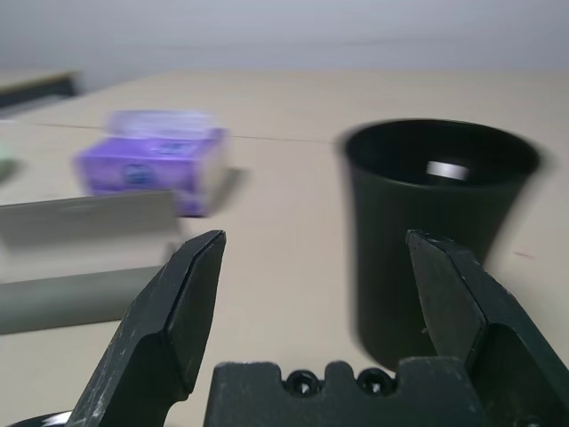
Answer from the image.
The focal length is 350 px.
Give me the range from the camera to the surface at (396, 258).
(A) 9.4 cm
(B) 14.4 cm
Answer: (B)
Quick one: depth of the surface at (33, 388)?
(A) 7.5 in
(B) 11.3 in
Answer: (A)
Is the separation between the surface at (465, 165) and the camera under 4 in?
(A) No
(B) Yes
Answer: (A)
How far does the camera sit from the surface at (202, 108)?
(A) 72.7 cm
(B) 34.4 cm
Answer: (A)
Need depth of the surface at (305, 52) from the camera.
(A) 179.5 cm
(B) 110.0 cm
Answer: (B)
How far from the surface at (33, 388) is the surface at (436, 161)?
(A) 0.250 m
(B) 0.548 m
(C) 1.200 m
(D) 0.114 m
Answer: (A)
